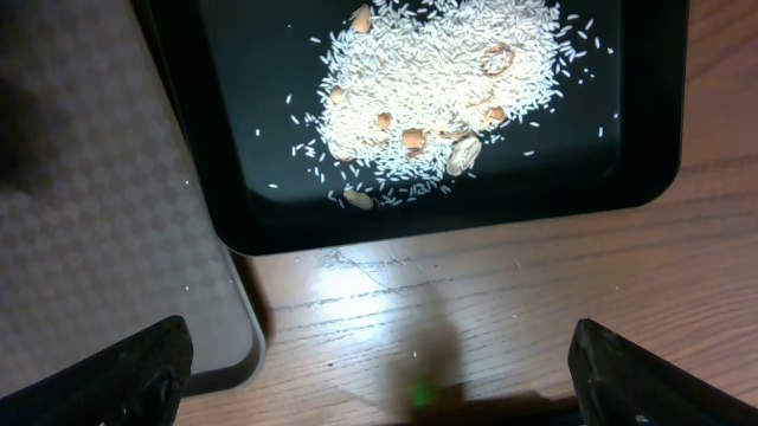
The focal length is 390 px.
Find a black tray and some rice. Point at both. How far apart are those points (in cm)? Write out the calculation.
Black tray: at (641, 178), depth ≈ 22.9 cm
Rice: at (438, 96), depth ≈ 23.9 cm
Gap across the image ≈ 13.1 cm
Depth gap = 23.9 − 22.9 = 1.0 cm
Total distance = √(gap across the image² + depth gap²) = √(13.1² + 1.0²) = 13.1 cm
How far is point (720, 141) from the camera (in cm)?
24.1
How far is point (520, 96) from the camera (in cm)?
23.7
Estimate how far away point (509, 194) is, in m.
0.257
